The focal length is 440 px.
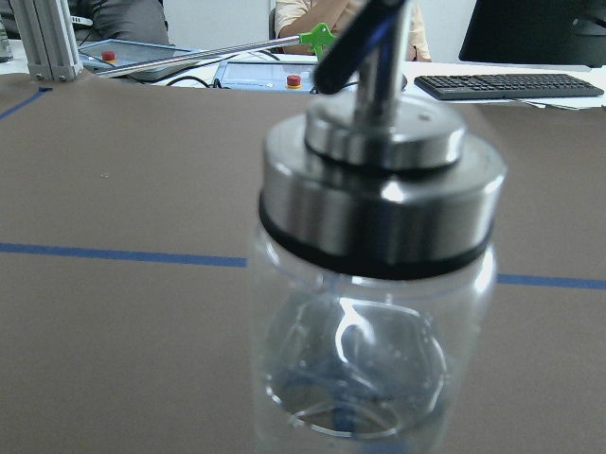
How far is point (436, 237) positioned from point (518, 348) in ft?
0.693

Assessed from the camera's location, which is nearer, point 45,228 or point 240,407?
point 240,407

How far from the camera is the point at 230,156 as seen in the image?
464 millimetres

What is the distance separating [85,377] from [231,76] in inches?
32.99

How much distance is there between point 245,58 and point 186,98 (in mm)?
567

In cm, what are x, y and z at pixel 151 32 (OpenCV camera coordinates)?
(-48.3, -61.3, 138.8)

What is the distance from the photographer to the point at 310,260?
3.56 inches

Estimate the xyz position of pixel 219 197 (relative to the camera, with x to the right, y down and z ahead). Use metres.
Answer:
(-0.077, -0.026, 0.394)

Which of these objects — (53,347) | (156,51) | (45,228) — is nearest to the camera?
(53,347)

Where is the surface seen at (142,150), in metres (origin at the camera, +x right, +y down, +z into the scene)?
(-0.172, -0.079, 0.465)

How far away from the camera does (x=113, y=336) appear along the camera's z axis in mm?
256

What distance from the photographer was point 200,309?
10.92 inches

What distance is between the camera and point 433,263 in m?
0.100

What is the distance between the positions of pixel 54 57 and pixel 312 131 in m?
0.659

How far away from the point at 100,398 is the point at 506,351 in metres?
0.228

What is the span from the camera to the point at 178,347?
25.2 cm

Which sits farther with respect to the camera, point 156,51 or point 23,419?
point 156,51

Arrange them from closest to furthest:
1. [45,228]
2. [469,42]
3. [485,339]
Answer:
1. [485,339]
2. [45,228]
3. [469,42]

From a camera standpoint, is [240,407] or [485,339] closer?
[240,407]

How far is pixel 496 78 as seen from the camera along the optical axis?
109.4cm

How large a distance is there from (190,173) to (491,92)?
0.824 m

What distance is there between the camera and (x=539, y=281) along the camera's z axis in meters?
0.318

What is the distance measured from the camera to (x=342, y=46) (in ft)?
0.267
